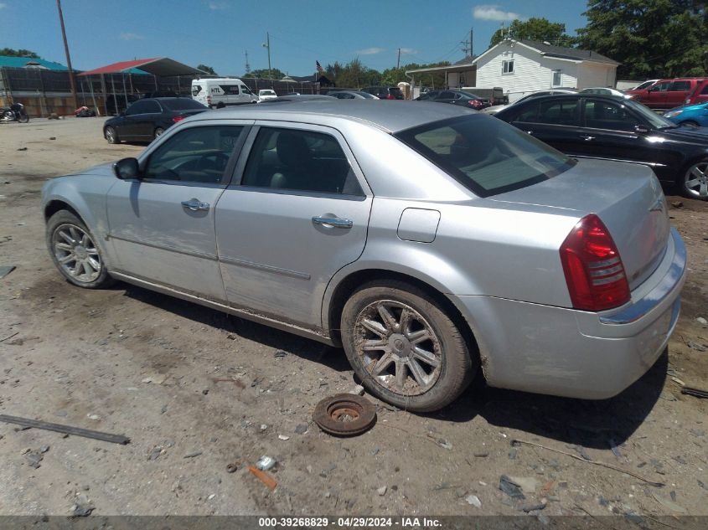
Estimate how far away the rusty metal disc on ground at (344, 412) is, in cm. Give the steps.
Edges: (312, 415), (377, 415)
Physical span ≈ 37.4 cm
Span in the image = 377 − 312 = 65 px
Focal length ≈ 530 px
Depth = focal length × physical span / span in the image = 530 × 37.4 / 65 = 305.0 cm
